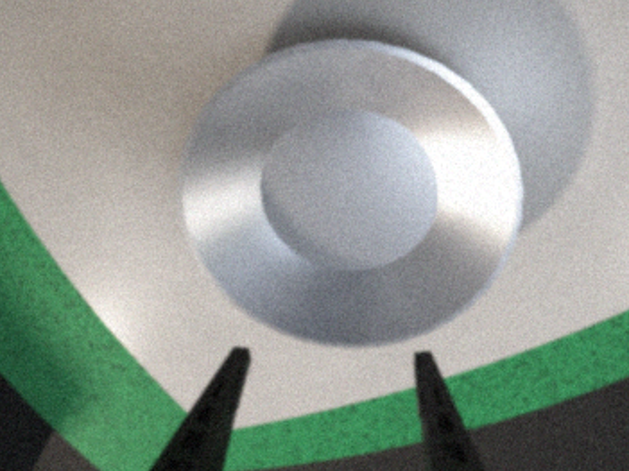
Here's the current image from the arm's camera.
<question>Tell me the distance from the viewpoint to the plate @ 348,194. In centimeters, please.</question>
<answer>Estimated at 20.4 centimeters.</answer>
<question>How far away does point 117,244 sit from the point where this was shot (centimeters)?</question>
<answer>Looks like 24.0 centimeters.</answer>
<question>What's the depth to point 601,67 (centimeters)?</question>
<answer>Approximately 16.3 centimeters.</answer>
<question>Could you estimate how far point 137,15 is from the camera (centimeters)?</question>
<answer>I'd estimate 17.7 centimeters.</answer>
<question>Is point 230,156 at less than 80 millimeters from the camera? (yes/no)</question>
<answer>no</answer>
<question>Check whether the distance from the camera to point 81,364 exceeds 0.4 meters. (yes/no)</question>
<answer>no</answer>
